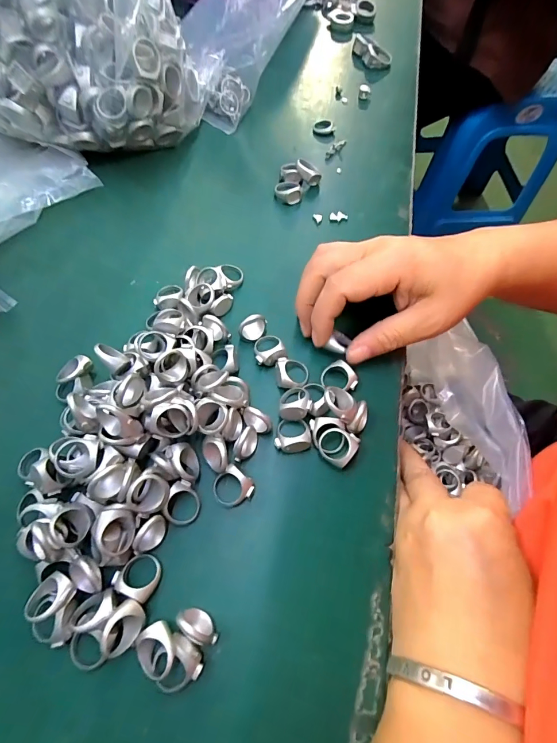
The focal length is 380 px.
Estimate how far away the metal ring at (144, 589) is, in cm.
19.6
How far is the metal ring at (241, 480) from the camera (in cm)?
21.9
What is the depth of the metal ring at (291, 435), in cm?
22.9
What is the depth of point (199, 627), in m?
0.179
